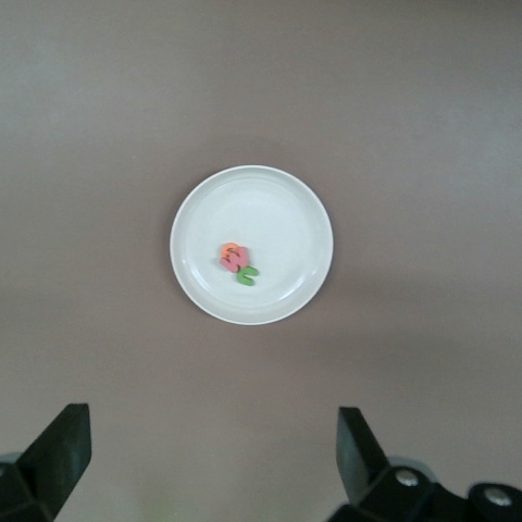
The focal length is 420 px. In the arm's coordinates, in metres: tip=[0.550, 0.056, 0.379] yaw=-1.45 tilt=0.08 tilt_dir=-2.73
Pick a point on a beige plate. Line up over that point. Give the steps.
Beige plate: pixel (276, 208)
Going straight down, the gripper lands at: (226, 253)
Offset right in the image ≈ 0.063 m
Offset up in the image ≈ 0.056 m
Image right, in the arm's axes = (cos(yaw), sin(yaw)) = (cos(-1.45), sin(-1.45)) = (0.121, -0.993)
Image up, in the arm's axes = (-sin(yaw), cos(yaw)) = (0.993, 0.121)
Move = offset right * image right + offset up * image up = 0.063 * (0.121, -0.993) + 0.056 * (0.993, 0.121) = (0.063, -0.056) m
New position = tip + move = (0.550, 0.056) + (0.063, -0.056) = (0.613, 0.000) m
Length of the move = sqrt(0.063^2 + (-0.056)^2) = 0.084 m
Lined up before the move (within 0.02 m)? 0.084 >= 0.02, so no
